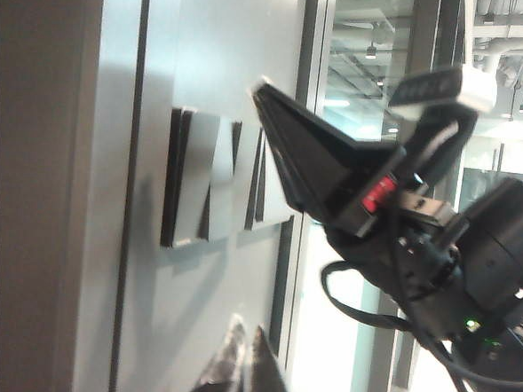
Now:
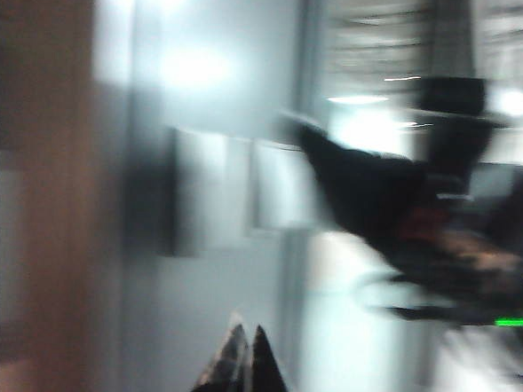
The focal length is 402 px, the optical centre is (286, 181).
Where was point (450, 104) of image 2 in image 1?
moved
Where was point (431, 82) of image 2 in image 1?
moved
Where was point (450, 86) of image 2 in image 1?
moved
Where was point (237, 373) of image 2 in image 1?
on the gripper
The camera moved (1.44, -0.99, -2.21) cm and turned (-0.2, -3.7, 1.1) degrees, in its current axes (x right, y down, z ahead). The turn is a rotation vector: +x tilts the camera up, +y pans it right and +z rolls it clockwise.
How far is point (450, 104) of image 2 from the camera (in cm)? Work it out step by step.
Same point in image 1: it moved, so can't triangulate
Estimated depth ≈ 25.2 cm
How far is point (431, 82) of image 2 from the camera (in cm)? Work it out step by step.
Same point in image 1: it moved, so can't triangulate
Estimated depth ≈ 26.3 cm
